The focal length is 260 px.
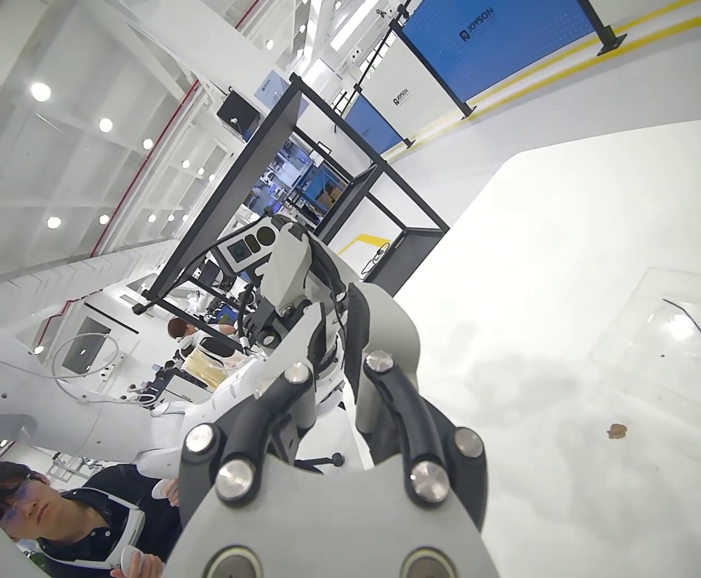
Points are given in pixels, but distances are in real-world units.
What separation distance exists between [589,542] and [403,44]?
12.655ft

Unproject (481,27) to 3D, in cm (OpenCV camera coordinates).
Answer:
(115.6, -220.7, 202.3)

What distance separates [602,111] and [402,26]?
2274 mm

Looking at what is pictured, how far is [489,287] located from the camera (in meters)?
0.38

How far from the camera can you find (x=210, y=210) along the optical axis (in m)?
0.79

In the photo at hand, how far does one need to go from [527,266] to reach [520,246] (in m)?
0.05

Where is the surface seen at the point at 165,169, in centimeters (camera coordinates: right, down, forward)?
(-318.5, -218.1, 465.0)

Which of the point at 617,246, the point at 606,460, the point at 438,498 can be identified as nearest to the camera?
the point at 438,498

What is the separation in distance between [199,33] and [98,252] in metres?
3.78

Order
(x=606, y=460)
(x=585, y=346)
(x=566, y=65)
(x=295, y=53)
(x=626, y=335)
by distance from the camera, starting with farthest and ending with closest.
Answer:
(x=295, y=53), (x=566, y=65), (x=585, y=346), (x=626, y=335), (x=606, y=460)

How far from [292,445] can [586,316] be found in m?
0.31

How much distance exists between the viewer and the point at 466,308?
397mm

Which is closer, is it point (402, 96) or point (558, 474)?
point (558, 474)

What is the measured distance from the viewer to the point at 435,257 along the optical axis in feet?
1.79

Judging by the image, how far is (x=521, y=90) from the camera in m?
2.19

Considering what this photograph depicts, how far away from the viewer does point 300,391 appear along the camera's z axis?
8.0cm

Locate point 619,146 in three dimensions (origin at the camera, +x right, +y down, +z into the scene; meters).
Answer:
(0.374, -0.198, 0.327)

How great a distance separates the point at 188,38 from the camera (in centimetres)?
308.8

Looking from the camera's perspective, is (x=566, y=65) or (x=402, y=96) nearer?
(x=566, y=65)

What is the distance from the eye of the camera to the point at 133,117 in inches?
151.78

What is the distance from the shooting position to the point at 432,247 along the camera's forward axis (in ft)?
3.07

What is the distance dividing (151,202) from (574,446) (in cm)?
633.0

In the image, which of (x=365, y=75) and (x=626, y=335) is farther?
(x=365, y=75)
